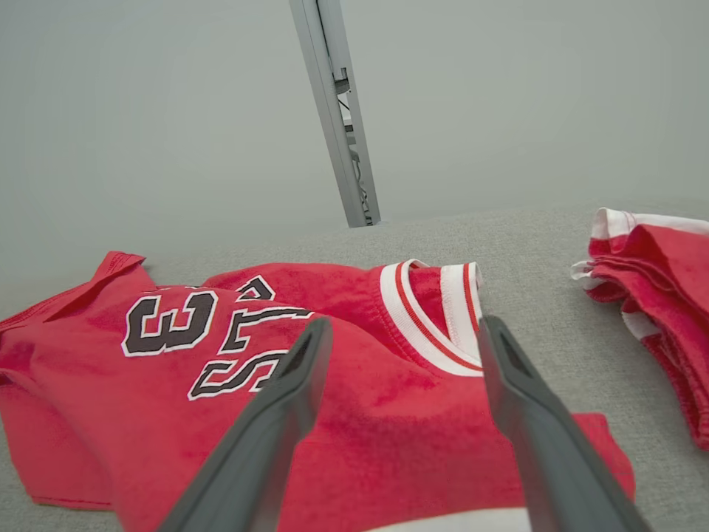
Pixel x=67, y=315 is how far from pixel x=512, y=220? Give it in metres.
0.402 metres.
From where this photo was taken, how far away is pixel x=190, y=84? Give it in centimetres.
63.3 centimetres.
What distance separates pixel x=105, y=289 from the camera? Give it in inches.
13.7 inches.
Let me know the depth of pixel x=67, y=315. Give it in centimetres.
31.6 centimetres.
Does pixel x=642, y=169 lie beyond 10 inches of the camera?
Yes.
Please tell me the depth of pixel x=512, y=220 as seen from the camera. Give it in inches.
14.0 inches.
